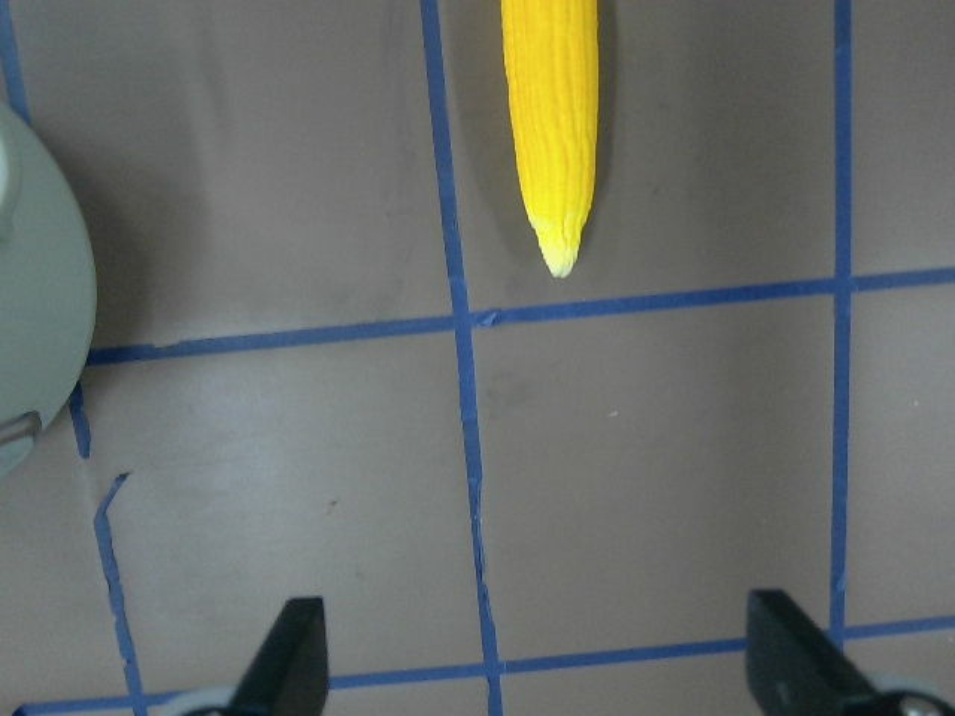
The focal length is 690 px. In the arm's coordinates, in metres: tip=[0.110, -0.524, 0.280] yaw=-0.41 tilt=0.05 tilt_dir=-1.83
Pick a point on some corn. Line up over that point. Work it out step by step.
Corn: pixel (548, 33)
Spot straight below the gripper: (498, 389)
Offset right in the image ~ 0.027 m
Offset up in the image ~ 0.195 m
Image right, in the arm's axes = (cos(yaw), sin(yaw)) = (cos(-0.41), sin(-0.41)) = (0.917, -0.399)
Image up, in the arm's axes = (-sin(yaw), cos(yaw)) = (0.399, 0.917)
Move = offset right * image right + offset up * image up = 0.027 * (0.917, -0.399) + 0.195 * (0.399, 0.917) = (0.103, 0.168) m
Goal = tip + move = (0.110, -0.524) + (0.103, 0.168) = (0.213, -0.356) m
Length of the move = sqrt(0.103**2 + 0.168**2) = 0.197 m
Lined up before moving (within 0.02 m)? 0.197 >= 0.02, so no
